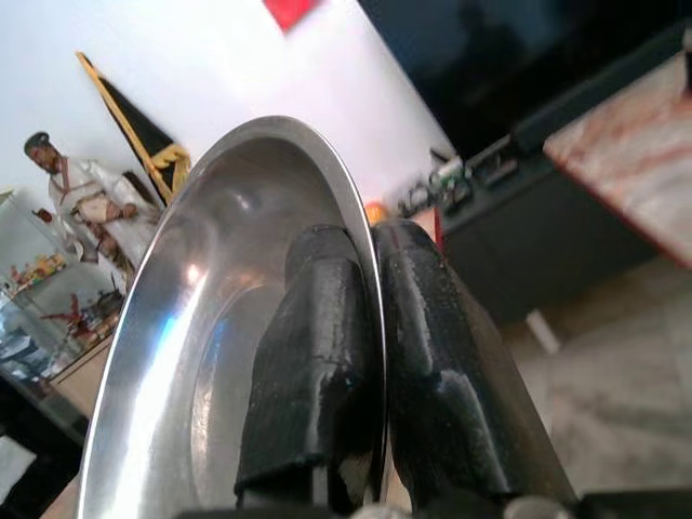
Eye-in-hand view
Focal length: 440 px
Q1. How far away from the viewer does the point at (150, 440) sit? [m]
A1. 0.198 m

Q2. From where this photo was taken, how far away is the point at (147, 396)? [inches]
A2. 8.2 in

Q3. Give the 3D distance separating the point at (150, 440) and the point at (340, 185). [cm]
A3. 16.8 cm

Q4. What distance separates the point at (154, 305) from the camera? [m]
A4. 0.220 m

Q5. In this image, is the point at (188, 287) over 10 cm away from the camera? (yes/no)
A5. yes

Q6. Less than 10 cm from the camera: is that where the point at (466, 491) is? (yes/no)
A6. yes

